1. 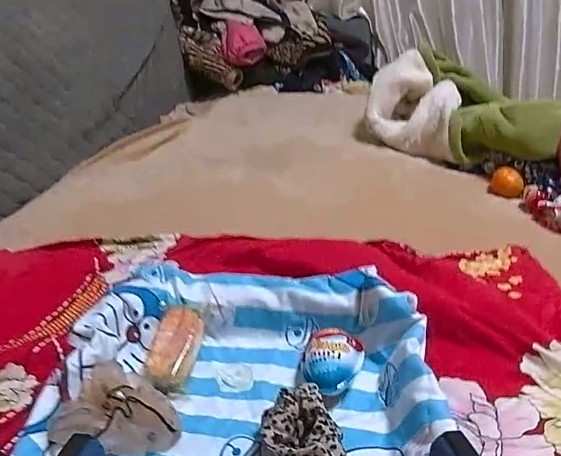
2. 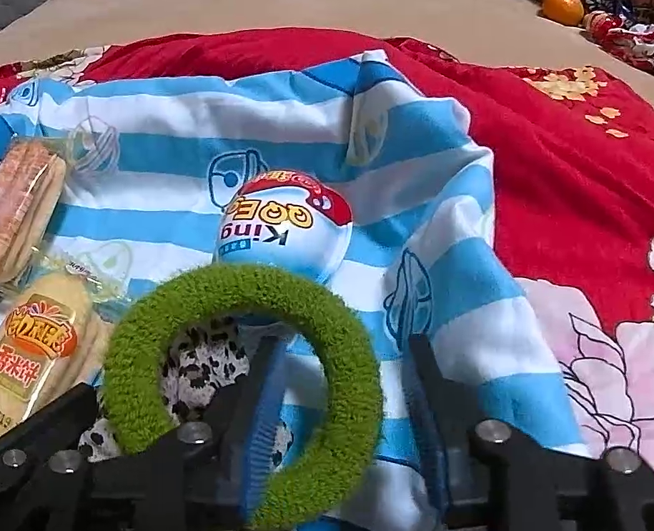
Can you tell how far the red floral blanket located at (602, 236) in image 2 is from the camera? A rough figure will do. 0.19 meters
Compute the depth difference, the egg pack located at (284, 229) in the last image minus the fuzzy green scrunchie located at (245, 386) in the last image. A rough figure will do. 0.05 meters
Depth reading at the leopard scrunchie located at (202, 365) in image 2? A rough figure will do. 0.12 meters
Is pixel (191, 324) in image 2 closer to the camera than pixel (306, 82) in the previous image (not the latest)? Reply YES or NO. YES
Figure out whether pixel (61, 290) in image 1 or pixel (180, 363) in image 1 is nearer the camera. pixel (180, 363) in image 1
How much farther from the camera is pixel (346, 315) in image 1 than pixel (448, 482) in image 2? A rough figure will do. 0.36 meters
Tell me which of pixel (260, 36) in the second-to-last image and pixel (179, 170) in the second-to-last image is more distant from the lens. pixel (260, 36) in the second-to-last image
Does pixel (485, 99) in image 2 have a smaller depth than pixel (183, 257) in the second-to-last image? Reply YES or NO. YES
